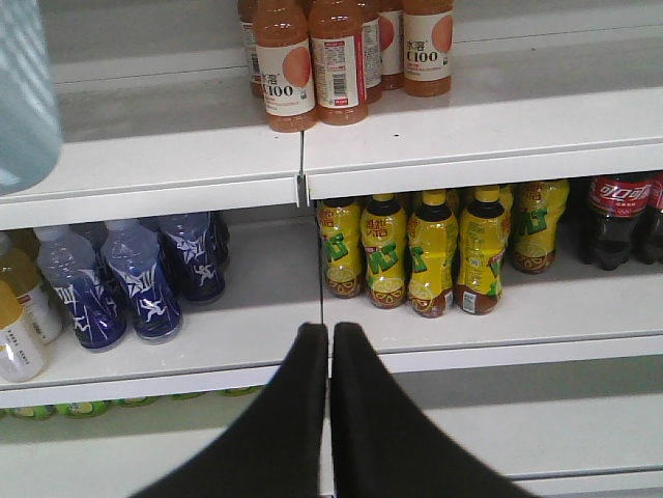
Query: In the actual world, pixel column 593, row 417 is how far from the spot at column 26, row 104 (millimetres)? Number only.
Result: 969
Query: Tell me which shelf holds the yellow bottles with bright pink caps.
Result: The middle shelf, but their caps are black, not pink.
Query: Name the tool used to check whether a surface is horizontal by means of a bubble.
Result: A spirit level
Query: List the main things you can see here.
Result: Bottled drinks, shelves, a pale blue object, a dark bar
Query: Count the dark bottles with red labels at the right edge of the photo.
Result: There are two dark bottles with red labels in view.
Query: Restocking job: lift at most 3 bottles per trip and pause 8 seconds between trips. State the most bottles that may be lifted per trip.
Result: At most 3 bottles may be lifted per trip.
